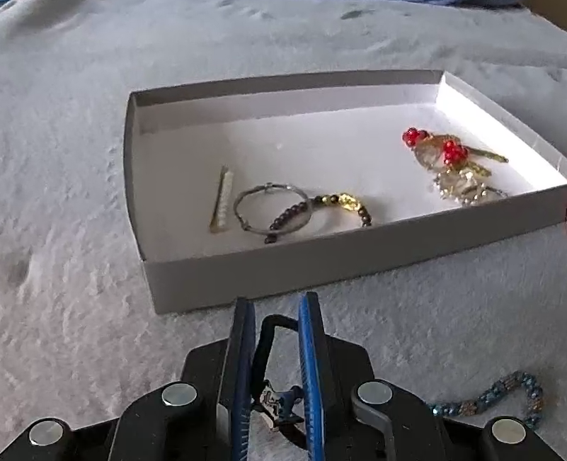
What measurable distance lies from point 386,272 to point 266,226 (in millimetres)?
73

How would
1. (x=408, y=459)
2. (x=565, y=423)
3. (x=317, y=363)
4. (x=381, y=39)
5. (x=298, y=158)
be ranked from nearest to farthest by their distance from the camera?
(x=408, y=459) → (x=317, y=363) → (x=565, y=423) → (x=298, y=158) → (x=381, y=39)

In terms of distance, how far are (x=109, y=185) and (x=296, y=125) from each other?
0.16 metres

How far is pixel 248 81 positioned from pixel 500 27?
2.361 feet

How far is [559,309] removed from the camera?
0.21 m

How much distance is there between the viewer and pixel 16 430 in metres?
0.14

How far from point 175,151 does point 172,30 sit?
340 mm

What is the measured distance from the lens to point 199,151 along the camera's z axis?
31.1cm

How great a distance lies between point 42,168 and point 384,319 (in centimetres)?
25.7

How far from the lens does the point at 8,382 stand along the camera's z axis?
0.526 ft

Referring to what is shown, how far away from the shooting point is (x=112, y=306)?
0.20m

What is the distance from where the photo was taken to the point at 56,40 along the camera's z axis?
515 mm

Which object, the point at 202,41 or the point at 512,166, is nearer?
the point at 512,166

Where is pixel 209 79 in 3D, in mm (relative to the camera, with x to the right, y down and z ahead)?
(-77, -155, 426)

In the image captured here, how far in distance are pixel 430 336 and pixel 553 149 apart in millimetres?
192

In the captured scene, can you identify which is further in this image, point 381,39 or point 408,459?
point 381,39

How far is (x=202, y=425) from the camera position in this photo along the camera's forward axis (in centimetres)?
7.6

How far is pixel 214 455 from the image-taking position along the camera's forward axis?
0.227 feet

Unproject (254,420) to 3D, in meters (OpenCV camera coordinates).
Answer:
(-0.011, 0.076, 0.163)

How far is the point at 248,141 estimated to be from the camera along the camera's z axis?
324mm

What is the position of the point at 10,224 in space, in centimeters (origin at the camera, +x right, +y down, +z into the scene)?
(-17.3, -0.1, 23.9)

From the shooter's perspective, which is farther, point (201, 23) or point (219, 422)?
point (201, 23)

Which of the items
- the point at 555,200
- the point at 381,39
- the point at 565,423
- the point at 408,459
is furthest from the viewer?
the point at 381,39
